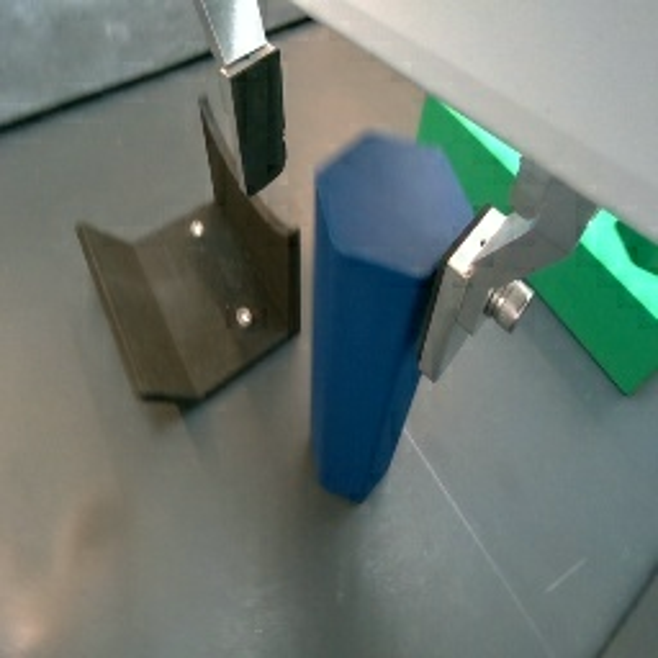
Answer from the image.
(1) Quick one: depth of the rod at (368,314), in metres? A rough figure will do. Tell me briefly.
Solution: The camera depth at the rod at (368,314) is 0.13 m.
(2) Looking at this photo, what's the depth of the board at (613,327), in metres? A rough figure will do. Answer in a sentence.
Solution: Relative to the camera, the board at (613,327) sits at a depth of 0.26 m.
(3) Give me the depth of the spot at (39,438). Measure in metres. A rough figure will do. Answer in a sentence.
Solution: Along the camera's viewing axis, the spot at (39,438) is 0.24 m out.
(4) Tell me whether the spot at (168,381) is closer to the camera than the spot at (227,78).
Solution: No
(5) Relative to the camera, is the spot at (73,60) farther off than the spot at (625,245)?
Solution: Yes
